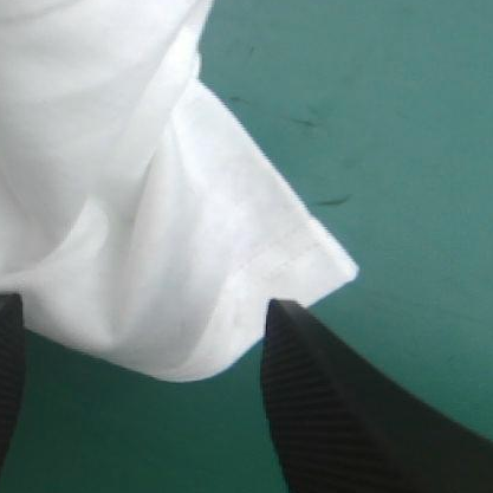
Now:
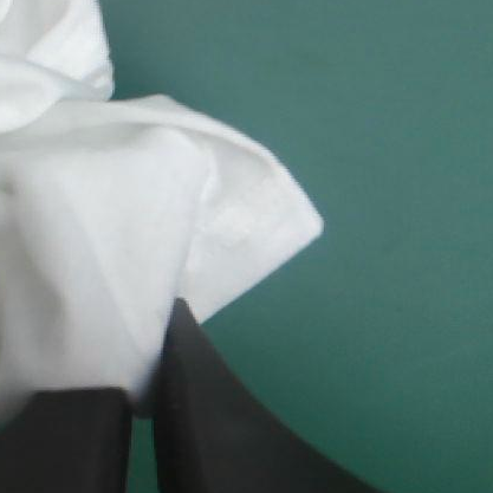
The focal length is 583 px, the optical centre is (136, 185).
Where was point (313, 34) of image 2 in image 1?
out of view
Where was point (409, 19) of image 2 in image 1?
out of view
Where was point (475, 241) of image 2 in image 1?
out of view
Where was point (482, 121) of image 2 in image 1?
out of view
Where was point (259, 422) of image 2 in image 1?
on the gripper
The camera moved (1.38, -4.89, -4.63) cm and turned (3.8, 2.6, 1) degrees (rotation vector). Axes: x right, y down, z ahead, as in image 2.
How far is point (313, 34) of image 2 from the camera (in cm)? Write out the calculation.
In image 1: out of view, so can't triangulate
Depth by eye ≈ 17.4 cm
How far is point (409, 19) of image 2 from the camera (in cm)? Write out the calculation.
In image 1: out of view, so can't triangulate
Depth by eye ≈ 17.6 cm
